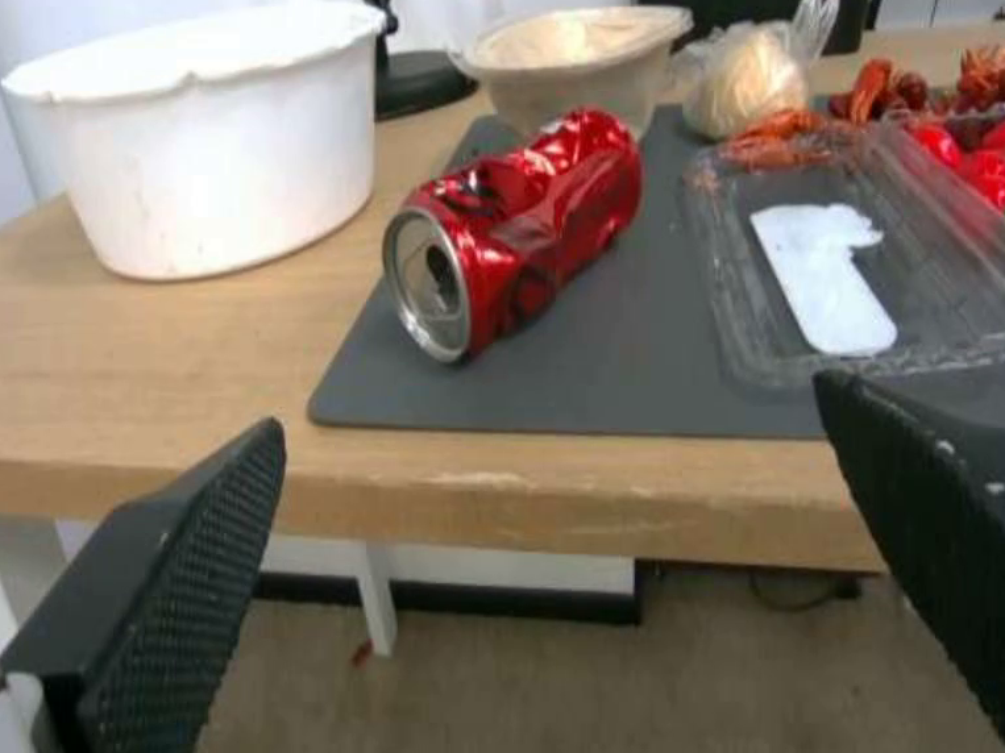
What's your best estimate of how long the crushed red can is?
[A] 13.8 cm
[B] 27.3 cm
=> A
